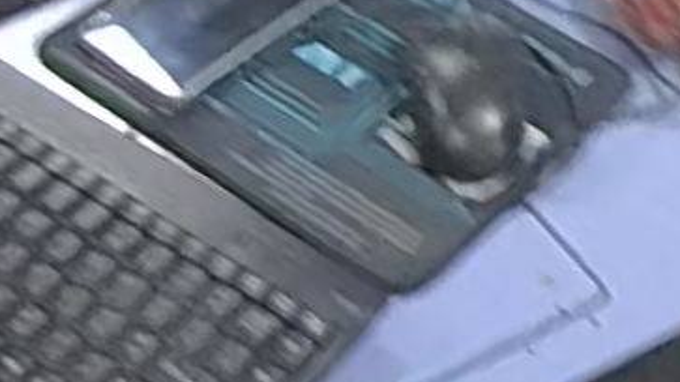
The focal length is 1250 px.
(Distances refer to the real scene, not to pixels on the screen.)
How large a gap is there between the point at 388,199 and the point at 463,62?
8.7 cm

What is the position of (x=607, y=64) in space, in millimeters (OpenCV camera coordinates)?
(145, -68, 683)

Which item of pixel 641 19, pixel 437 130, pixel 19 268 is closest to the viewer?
pixel 19 268

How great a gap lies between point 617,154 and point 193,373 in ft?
0.820

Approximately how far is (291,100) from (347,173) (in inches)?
2.35

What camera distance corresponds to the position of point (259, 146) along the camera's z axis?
616 millimetres

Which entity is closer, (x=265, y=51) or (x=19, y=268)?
(x=19, y=268)

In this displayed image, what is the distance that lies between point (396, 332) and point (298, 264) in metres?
0.051

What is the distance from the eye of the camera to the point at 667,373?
54.5 centimetres

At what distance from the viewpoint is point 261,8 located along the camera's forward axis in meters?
0.682

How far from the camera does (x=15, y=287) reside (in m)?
0.528

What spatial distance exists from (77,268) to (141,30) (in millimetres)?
178

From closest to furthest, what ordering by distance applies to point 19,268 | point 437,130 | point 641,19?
point 19,268 < point 437,130 < point 641,19

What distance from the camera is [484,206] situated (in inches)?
23.61

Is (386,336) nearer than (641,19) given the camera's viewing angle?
Yes

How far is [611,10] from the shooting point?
727mm

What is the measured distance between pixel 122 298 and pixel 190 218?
0.156ft

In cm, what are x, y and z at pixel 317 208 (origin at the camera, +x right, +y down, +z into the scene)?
(-1.1, 0.8, 58.6)

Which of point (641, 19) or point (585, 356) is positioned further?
point (641, 19)

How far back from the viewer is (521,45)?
670 mm

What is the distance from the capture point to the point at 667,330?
0.561 m

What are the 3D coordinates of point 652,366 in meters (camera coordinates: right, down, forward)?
(0.137, 0.077, 0.547)

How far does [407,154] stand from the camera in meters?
0.619
